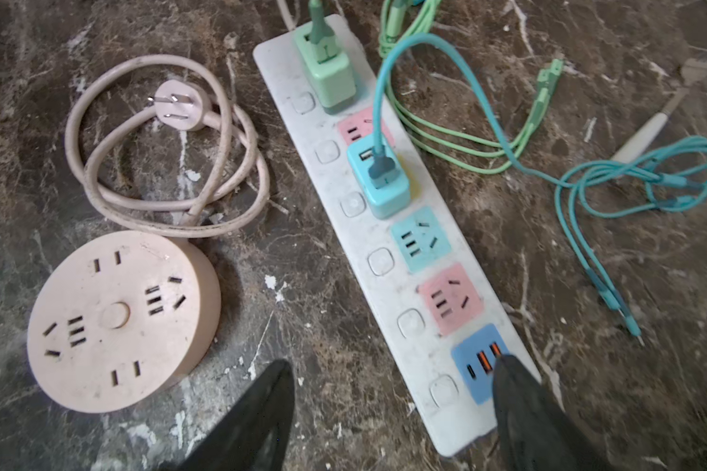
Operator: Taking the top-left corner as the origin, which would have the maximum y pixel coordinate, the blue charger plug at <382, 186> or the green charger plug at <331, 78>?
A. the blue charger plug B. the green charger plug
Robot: A
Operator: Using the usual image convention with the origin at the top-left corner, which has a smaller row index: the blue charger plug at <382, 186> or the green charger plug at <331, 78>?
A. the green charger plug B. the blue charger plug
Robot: A
